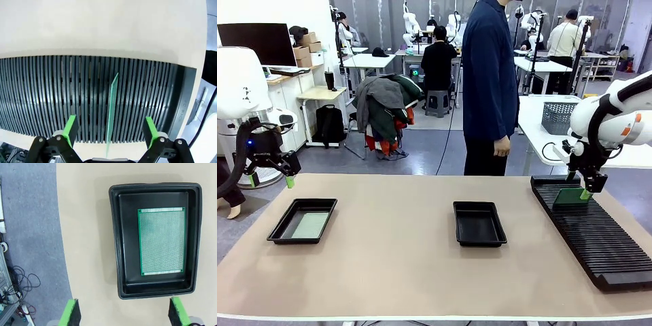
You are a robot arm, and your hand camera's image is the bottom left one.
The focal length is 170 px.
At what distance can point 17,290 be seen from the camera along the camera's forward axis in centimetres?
139.3

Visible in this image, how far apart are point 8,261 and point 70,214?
1.394m

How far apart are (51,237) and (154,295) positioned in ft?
3.610

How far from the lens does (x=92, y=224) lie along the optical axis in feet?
0.915

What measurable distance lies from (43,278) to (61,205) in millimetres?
1248

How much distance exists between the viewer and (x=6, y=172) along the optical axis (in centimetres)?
110.2

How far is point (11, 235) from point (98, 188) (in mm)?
1296

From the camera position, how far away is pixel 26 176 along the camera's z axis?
1.104 m

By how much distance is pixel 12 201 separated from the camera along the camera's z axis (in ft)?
3.859

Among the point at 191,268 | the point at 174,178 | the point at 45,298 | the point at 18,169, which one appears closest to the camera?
the point at 174,178

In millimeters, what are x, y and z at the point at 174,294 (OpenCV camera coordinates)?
(117, 90, 275)

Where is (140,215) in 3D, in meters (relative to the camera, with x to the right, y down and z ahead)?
(0.050, -0.046, 0.264)

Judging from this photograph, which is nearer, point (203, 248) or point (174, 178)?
point (174, 178)

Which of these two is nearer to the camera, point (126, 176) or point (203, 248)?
point (126, 176)

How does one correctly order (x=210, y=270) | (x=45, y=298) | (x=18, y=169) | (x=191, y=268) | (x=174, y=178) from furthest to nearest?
(x=45, y=298), (x=18, y=169), (x=210, y=270), (x=191, y=268), (x=174, y=178)

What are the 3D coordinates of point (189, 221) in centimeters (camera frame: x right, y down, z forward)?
(13.3, -3.8, 25.5)

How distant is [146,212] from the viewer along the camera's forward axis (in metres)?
0.262

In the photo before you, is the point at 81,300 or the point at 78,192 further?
the point at 81,300

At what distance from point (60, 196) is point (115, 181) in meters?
0.094

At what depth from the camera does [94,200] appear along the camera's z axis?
10.47 inches

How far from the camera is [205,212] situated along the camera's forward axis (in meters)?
0.251

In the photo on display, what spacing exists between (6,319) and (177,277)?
1.476m

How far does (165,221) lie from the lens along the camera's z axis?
26.3 centimetres
